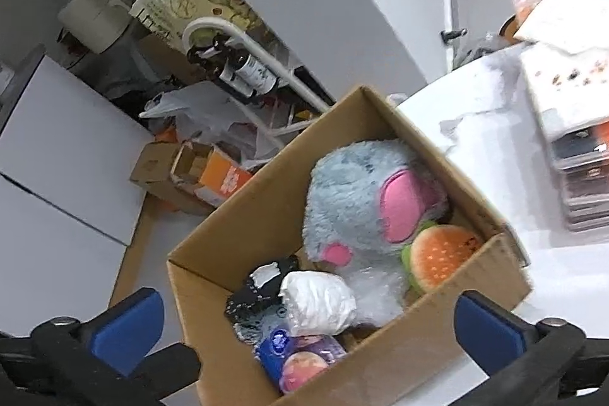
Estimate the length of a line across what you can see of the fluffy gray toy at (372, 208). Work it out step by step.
True size ≈ 8.0 cm
Edges: (357, 142), (383, 254)
Size in pixels = √((383 - 357)² + (254 - 142)²) = 115 px
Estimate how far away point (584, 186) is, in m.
0.253
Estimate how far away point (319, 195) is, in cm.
30.9
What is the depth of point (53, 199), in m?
1.486
